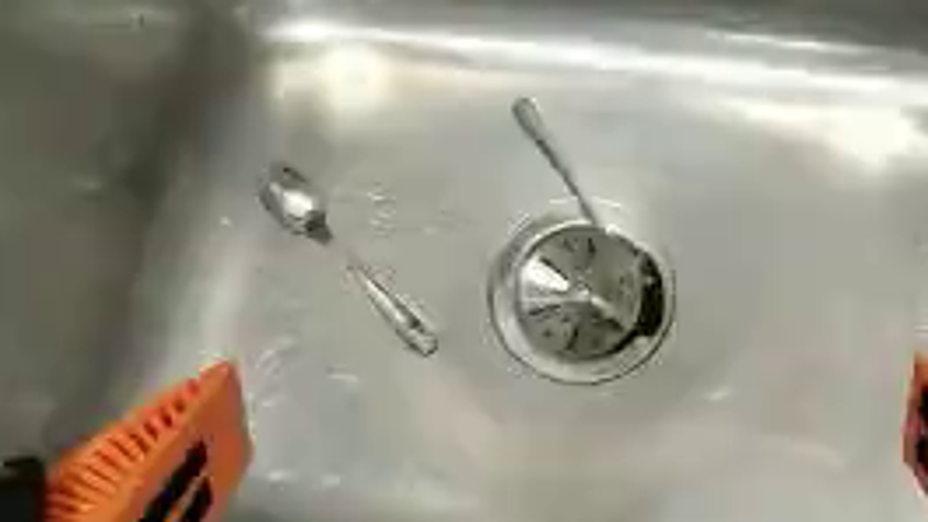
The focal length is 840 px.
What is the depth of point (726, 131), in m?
0.544
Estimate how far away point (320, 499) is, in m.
0.470
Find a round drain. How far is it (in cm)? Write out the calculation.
Position in the image: (579, 296)
Opposite edges: (500, 263), (659, 343)
Apparent span = √((659 − 500)² + (343 − 263)²) = 178 px
Physical span ≈ 10.9 cm
Depth = focal length × physical span ÷ apparent span = 840 × 10.9 ÷ 178 = 51.4 cm
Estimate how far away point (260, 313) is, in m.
0.504
